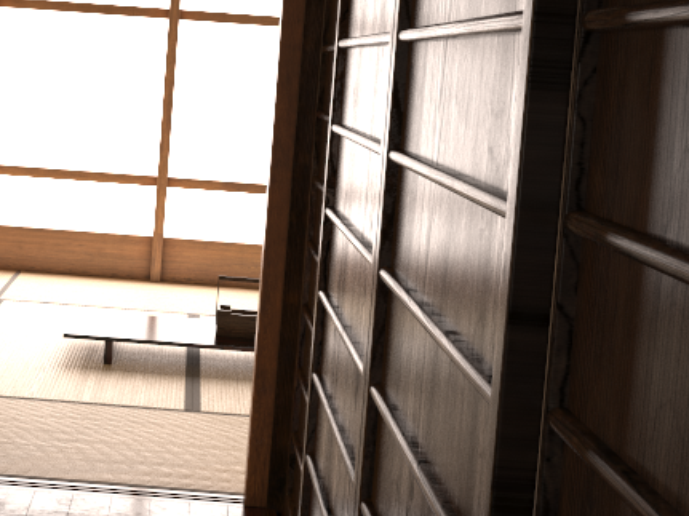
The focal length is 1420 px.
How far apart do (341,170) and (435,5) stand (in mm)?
1127

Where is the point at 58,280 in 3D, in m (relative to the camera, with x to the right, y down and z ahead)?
(-1.66, 0.14, 8.18)

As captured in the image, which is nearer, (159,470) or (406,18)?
(406,18)

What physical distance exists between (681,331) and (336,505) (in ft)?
5.91

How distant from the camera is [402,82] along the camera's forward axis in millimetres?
2295

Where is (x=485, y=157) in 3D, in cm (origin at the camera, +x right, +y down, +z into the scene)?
(16, -12, 165)

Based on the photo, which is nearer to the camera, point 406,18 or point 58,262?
point 406,18

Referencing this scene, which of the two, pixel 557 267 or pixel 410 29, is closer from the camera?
pixel 557 267

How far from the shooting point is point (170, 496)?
4385 mm

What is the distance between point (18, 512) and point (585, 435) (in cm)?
304

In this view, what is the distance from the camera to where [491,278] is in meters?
1.58

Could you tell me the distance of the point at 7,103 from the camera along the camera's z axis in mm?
12182

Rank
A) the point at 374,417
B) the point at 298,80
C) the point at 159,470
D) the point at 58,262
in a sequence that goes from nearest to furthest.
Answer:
1. the point at 374,417
2. the point at 298,80
3. the point at 159,470
4. the point at 58,262

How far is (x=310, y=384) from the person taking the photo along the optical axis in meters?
3.34

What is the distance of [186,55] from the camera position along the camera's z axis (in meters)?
12.4

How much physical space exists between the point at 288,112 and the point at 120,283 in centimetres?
426

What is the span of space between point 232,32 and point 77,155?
177 centimetres

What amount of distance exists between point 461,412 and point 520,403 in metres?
0.28

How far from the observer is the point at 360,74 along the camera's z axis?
9.56ft

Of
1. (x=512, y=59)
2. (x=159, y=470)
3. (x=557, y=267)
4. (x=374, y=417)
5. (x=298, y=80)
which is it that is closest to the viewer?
(x=557, y=267)

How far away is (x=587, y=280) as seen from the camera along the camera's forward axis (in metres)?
1.38

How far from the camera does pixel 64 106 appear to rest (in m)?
12.3

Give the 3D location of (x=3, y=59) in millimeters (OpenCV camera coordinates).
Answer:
(-2985, -1735, 12152)
